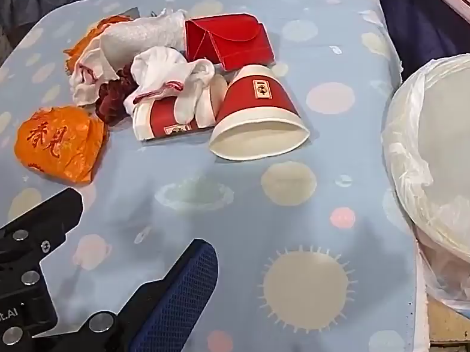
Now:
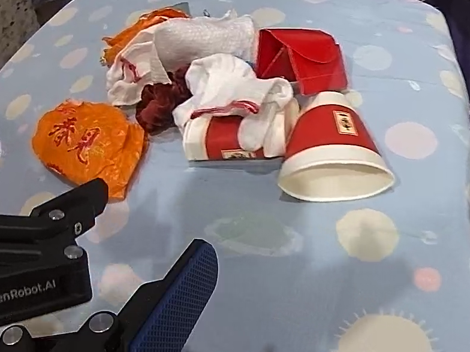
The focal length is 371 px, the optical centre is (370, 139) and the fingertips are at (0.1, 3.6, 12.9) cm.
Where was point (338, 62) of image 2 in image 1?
[259, 39]
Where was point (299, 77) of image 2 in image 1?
[221, 56]
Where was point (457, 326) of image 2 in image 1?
[373, 258]
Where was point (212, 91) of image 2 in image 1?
[150, 79]
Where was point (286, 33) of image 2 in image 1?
[209, 20]
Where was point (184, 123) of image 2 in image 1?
[132, 110]
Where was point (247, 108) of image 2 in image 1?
[174, 87]
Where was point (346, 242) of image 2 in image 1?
[270, 191]
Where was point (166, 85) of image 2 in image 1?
[115, 81]
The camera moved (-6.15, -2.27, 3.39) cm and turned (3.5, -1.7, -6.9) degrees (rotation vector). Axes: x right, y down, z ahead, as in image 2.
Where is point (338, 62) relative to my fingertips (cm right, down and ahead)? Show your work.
Match in image 1: (259, 39)
Lens distortion: too large to triangulate
Depth by eye: about 34.2 cm
Right of the camera = (x - centre x) * depth / focal length = (338 - 370) * 34.2 / 371 = -2.9 cm
Down from the camera = (y - centre y) * depth / focal length = (62 - 139) * 34.2 / 371 = -7.1 cm
Offset = (right, down, depth) - fingertips = (-2.9, -7.1, 34.2) - (0.1, 3.6, 12.9) = (-3.0, -10.7, 21.3) cm
Between the fingers? no
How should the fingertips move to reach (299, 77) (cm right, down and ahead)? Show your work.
Match in image 1: (221, 56)
Lens distortion: too large to triangulate
Depth by eye: about 28.8 cm
Right of the camera = (x - centre x) * depth / focal length = (299 - 370) * 28.8 / 371 = -5.5 cm
Down from the camera = (y - centre y) * depth / focal length = (77 - 139) * 28.8 / 371 = -4.8 cm
Offset = (right, down, depth) - fingertips = (-5.5, -4.8, 28.8) - (0.1, 3.6, 12.9) = (-5.6, -8.4, 15.9) cm
Between the fingers? no
